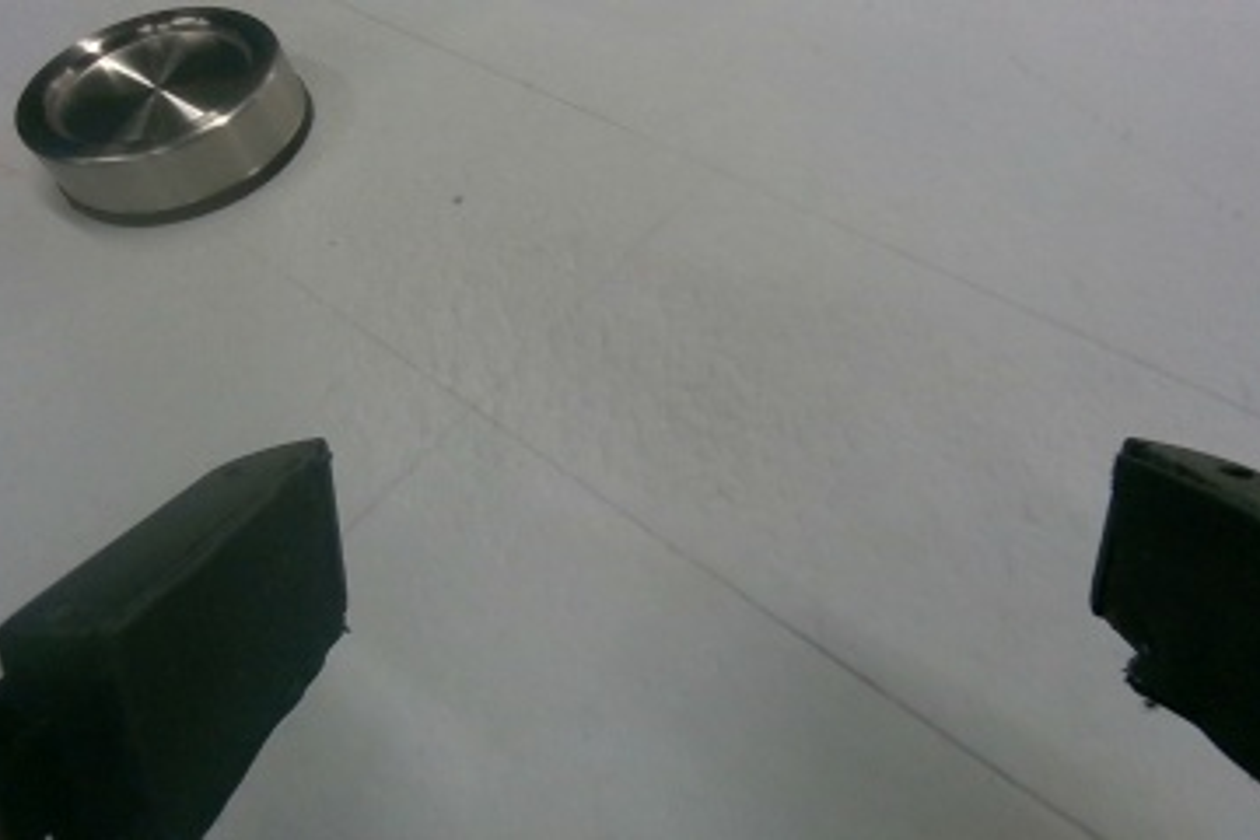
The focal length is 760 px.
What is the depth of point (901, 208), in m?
0.192
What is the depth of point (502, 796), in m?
0.128
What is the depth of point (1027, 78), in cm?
21.6
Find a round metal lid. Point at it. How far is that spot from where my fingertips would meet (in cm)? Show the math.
Where the fingertips would meet: at (706, 463), depth ≈ 11.2 cm
Round metal lid: at (166, 110), depth ≈ 20.3 cm
Ahead = object depth - fingertip depth = 20.3 - 11.2 = 9.1 cm
Right of the fingertips ≈ -13.8 cm
Down from the fingertips ≈ -9.0 cm
Total distance = √(ahead² + right² + down²) = √(9.1² + (-13.8)² + (-9.0)²) = 18.8 cm
